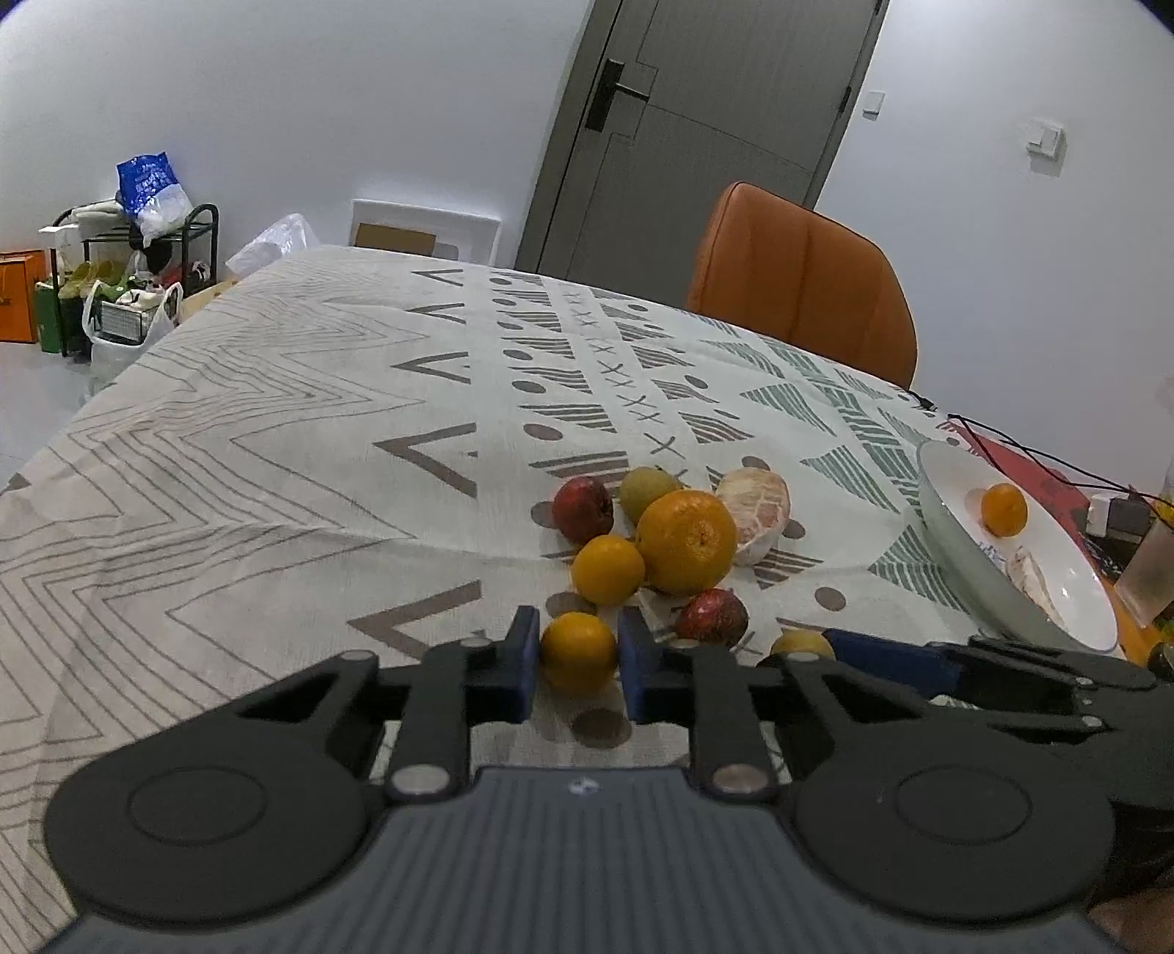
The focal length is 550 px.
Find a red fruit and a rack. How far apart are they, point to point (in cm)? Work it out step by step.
Red fruit: at (580, 508), depth ≈ 20.2 cm
Rack: at (193, 230), depth ≈ 118.0 cm
Gap in the image plane ≈ 140.0 cm
Depth gap = 118.0 − 20.2 = 97.8 cm
Distance = √(gap in the image plane² + depth gap²) = √(140.0² + 97.8²) = 170.8 cm
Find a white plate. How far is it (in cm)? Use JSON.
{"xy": [955, 478], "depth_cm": 34.4}
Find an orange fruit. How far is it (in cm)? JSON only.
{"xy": [687, 534], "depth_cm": 18.9}
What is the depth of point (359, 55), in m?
1.080
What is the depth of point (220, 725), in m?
0.060
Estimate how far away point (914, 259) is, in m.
1.125
